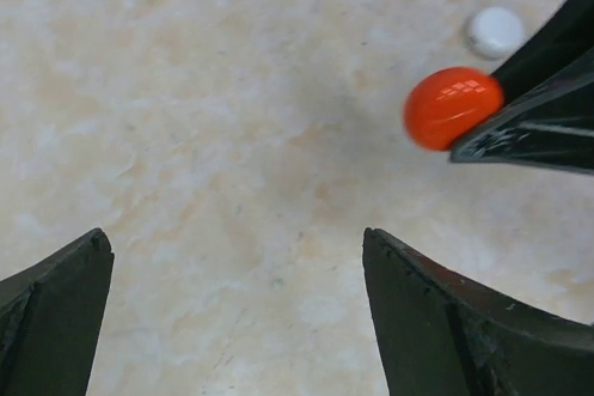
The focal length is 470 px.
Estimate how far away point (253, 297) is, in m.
0.365
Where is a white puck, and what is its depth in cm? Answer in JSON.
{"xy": [496, 28], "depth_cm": 42.5}
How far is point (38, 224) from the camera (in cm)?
36.7
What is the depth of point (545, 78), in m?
0.242
